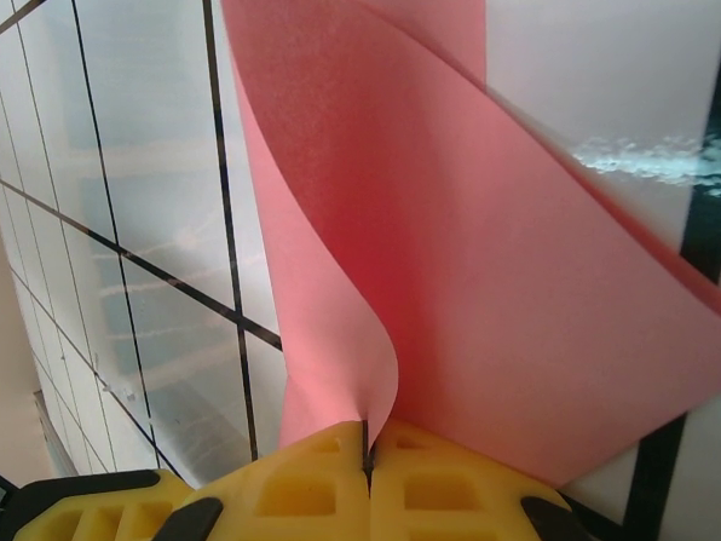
sensor-to-spot at pixel x=168, y=72 distance (metres) = 0.13
distant one of the spot at pixel x=519, y=485, the spot at pixel x=9, y=125 = spot at pixel x=9, y=125
front-most of the spot at pixel x=117, y=1, the spot at pixel x=22, y=432 = spot at pixel x=117, y=1
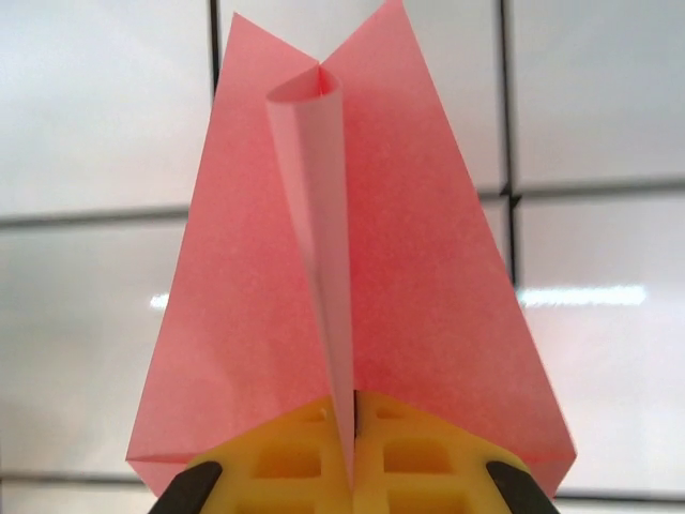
sensor-to-spot at pixel x=88, y=148 distance (metres) = 0.16
distant one of the spot at pixel x=569, y=194, the spot at pixel x=27, y=254 = spot at pixel x=27, y=254
front-most of the spot at pixel x=431, y=429, the spot at pixel x=427, y=334 = spot at pixel x=431, y=429
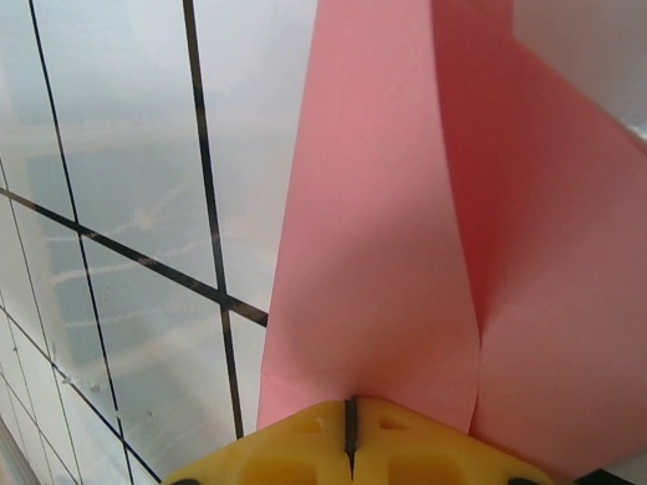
sensor-to-spot at pixel x=377, y=305 distance (metres) = 0.08
distant one of the spot at pixel x=131, y=92, the spot at pixel x=371, y=371 = spot at pixel x=131, y=92
front-most of the spot at pixel x=521, y=54, the spot at pixel x=137, y=465 = spot at pixel x=521, y=54
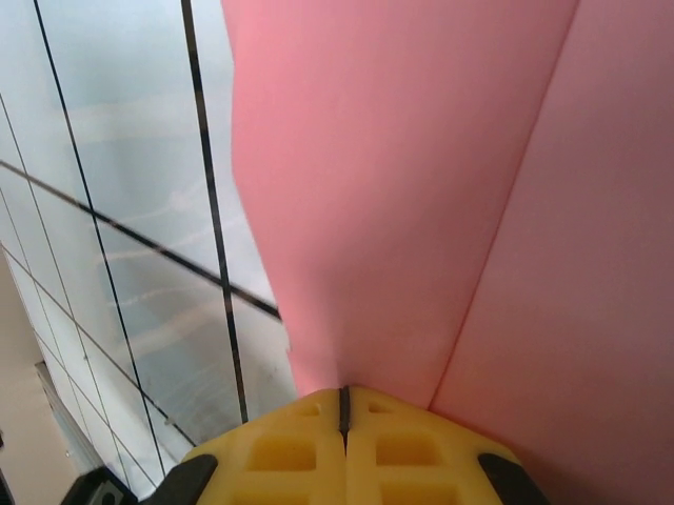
sensor-to-spot at pixel x=181, y=99 distance (metres) = 0.10
distant one of the spot at pixel x=22, y=228, the spot at pixel x=241, y=181 = spot at pixel x=22, y=228
front-most of the spot at pixel x=514, y=220, the spot at pixel x=299, y=329 = spot at pixel x=514, y=220
